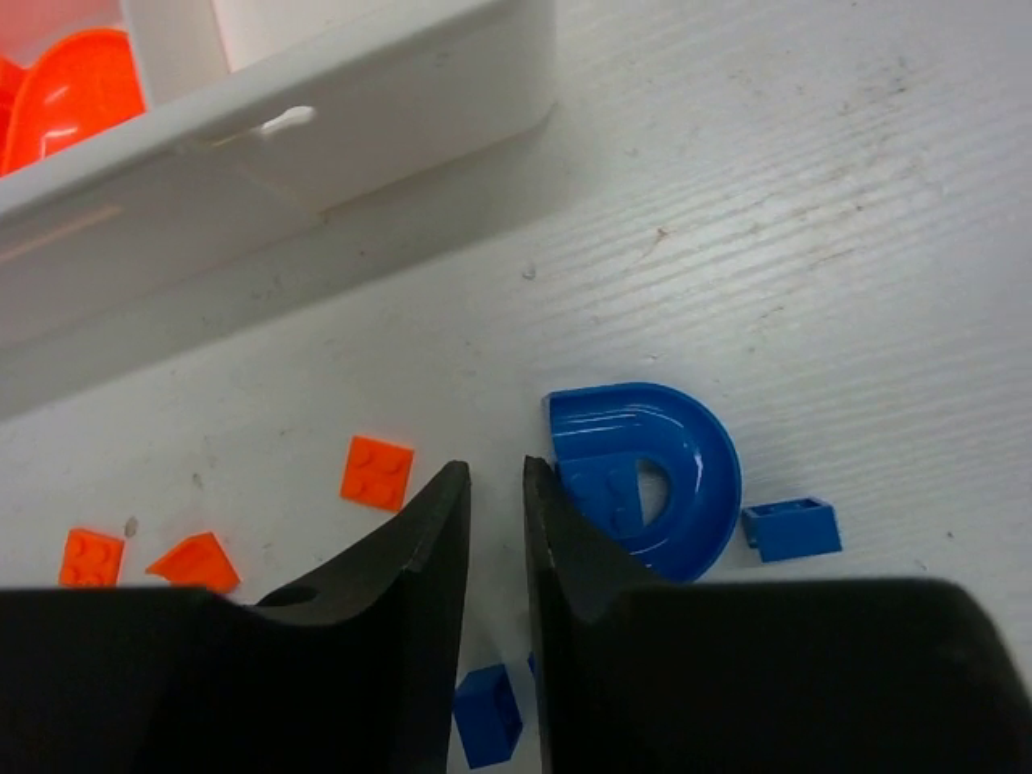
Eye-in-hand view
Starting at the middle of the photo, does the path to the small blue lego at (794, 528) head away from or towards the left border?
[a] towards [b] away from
b

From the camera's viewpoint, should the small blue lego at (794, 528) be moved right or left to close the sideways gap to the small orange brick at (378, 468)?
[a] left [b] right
a

